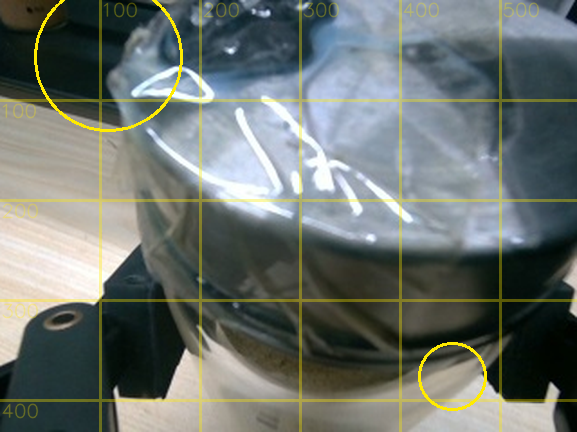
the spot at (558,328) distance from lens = 3 inches
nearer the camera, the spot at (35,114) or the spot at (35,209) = the spot at (35,209)
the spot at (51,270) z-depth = 8 inches
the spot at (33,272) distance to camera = 8 inches
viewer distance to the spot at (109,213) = 9 inches
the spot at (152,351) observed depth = 3 inches
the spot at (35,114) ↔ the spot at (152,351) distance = 12 inches
